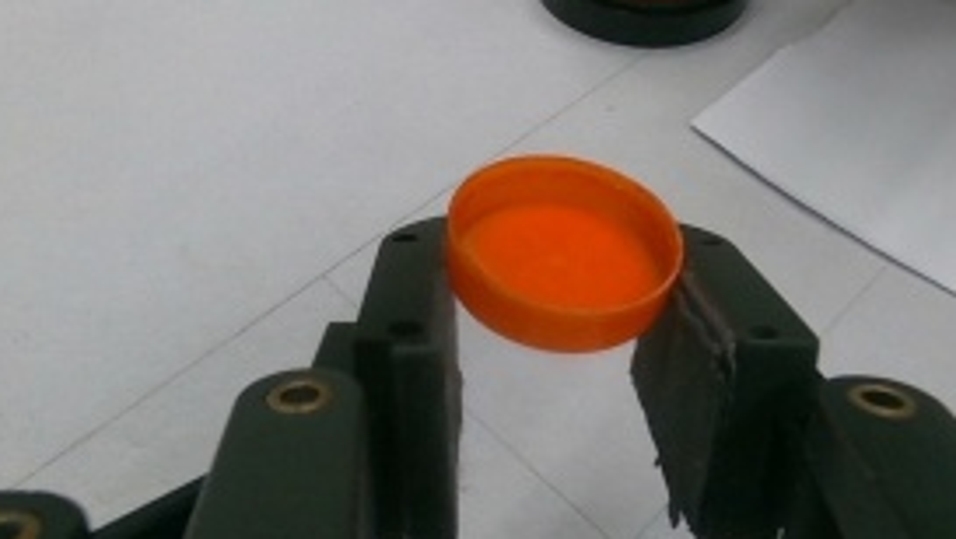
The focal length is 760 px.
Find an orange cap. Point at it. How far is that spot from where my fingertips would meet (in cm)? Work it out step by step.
Where the fingertips would meet: at (531, 324), depth ≈ 10.8 cm
Orange cap: at (562, 236), depth ≈ 10.7 cm
Forward = object depth - fingertip depth = 10.7 - 10.8 = -0.1 cm
Right of the fingertips ≈ 0.4 cm
Down from the fingertips ≈ -1.2 cm
Straight-line distance = √(forward² + right² + down²) = √((-0.1)² + 0.4² + (-1.2)²) = 1.3 cm
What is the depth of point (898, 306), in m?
0.177
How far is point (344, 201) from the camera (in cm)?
19.0
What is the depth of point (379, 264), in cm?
9.7
